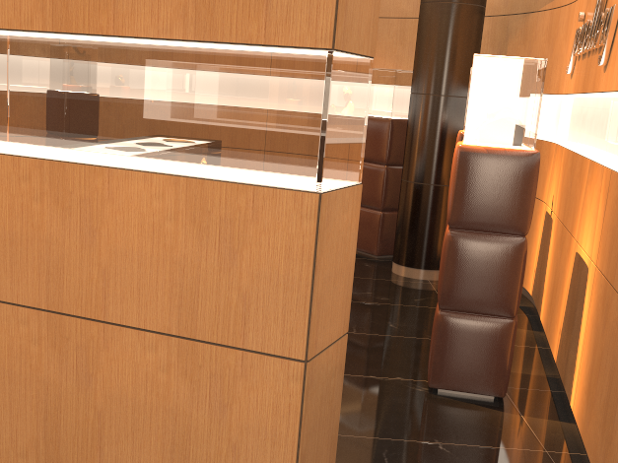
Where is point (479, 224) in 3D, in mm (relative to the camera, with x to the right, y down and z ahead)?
(978, -40, 5070)

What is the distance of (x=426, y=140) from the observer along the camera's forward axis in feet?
27.6

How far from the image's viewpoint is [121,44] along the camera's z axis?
8.95ft

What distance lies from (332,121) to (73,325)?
1.13 metres

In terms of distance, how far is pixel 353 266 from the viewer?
295 cm

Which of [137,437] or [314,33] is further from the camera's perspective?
[137,437]

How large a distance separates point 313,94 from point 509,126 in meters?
2.72

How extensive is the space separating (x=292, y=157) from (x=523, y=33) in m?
6.61

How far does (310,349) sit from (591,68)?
4001 mm

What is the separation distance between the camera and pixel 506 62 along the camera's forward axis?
195 inches

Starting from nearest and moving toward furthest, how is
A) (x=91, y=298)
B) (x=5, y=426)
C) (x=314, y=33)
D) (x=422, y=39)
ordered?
(x=314, y=33)
(x=91, y=298)
(x=5, y=426)
(x=422, y=39)

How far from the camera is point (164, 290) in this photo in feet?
9.11

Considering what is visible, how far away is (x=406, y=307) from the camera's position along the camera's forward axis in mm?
7399

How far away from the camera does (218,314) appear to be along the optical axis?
2.72 metres

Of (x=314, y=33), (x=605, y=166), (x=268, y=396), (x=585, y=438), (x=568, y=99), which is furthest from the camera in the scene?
(x=568, y=99)

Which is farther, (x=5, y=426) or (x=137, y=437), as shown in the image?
(x=5, y=426)

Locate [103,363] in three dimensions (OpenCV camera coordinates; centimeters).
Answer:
(-69, 44, 290)

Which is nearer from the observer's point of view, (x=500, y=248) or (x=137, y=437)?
(x=137, y=437)

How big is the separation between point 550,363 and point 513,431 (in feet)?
4.93

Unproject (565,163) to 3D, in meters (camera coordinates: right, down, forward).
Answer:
(1.92, -0.51, 6.66)

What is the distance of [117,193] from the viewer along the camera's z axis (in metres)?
2.79

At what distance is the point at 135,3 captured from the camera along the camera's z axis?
8.82ft

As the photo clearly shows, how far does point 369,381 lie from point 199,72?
10.4 feet
